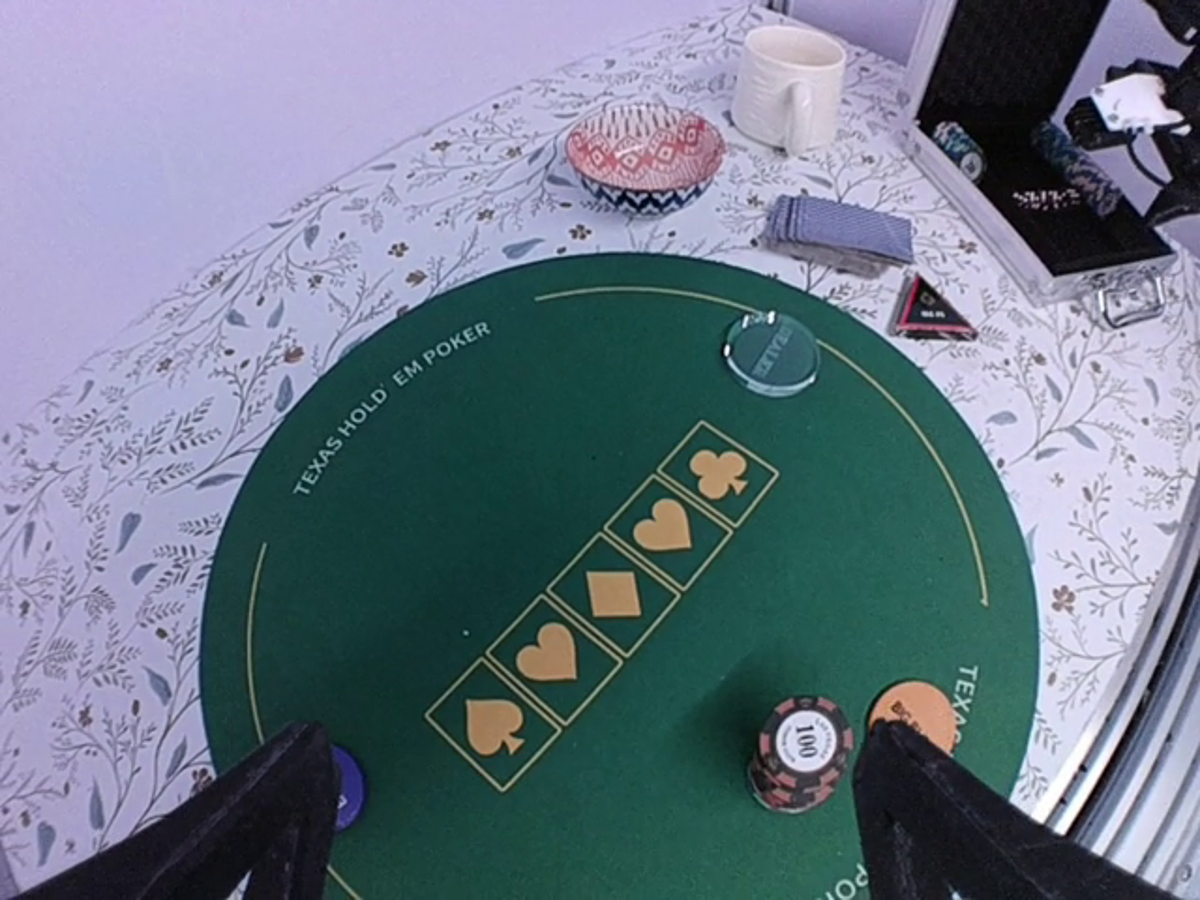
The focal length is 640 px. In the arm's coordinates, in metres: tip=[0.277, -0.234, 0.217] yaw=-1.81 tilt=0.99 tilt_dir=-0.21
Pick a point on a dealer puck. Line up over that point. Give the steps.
Dealer puck: at (773, 355)
Where the gripper would land: (615, 782)
Offset right in the image ≈ 0.101 m
Offset up in the image ≈ 0.240 m
Image right, in the arm's axes = (cos(yaw), sin(yaw)) = (cos(-1.81), sin(-1.81)) = (-0.237, -0.972)
Image up, in the arm's axes = (-sin(yaw), cos(yaw)) = (0.972, -0.237)
Move = offset right × image right + offset up × image up = 0.101 × (-0.237, -0.972) + 0.240 × (0.972, -0.237) = (0.209, -0.155) m
Target = tip + move = (0.277, -0.234) + (0.209, -0.155) = (0.486, -0.389) m
Length of the move = √(0.209² + (-0.155)²) = 0.260 m
Lined up before moving (within 0.02 m)? 0.260 ≥ 0.02, so no
